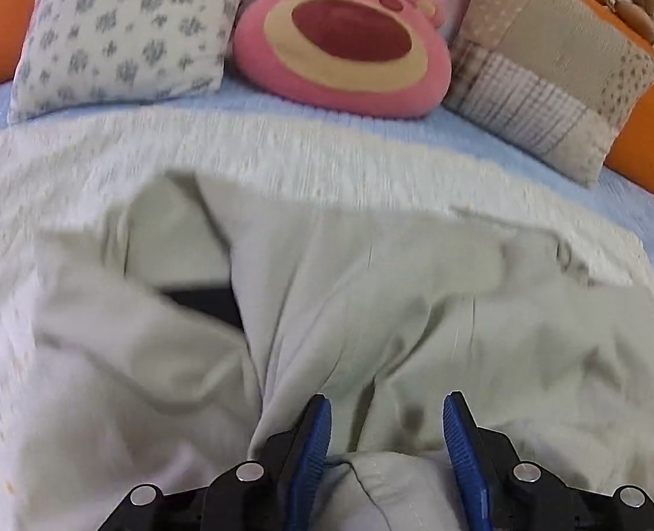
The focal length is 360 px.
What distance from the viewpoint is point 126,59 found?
406mm

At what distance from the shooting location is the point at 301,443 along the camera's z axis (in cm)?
8.3

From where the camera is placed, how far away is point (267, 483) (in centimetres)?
7.0

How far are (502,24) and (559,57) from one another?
0.375 feet

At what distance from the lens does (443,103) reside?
63.3cm

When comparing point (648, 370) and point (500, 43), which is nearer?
point (648, 370)

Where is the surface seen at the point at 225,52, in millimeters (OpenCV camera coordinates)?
(-172, -342, 494)

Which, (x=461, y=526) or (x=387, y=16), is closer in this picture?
(x=461, y=526)

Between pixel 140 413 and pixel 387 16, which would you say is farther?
pixel 387 16

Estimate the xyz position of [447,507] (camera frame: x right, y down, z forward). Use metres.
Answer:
(0.028, 0.059, 0.071)

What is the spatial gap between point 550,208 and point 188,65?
563 millimetres

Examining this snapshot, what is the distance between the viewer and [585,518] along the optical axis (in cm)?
4.8

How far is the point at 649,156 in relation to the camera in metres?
0.639

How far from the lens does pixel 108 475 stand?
0.388 ft

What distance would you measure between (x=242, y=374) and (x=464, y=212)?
31.3 centimetres

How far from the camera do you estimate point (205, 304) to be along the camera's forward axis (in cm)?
18.6

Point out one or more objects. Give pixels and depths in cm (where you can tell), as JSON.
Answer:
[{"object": "floral pillow", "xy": [144, 13]}, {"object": "pink bear cushion", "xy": [344, 43], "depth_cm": 44.2}, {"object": "pale green garment", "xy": [380, 292]}, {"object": "patchwork pillow", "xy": [551, 62], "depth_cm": 46.7}]

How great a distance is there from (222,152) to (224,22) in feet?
0.940
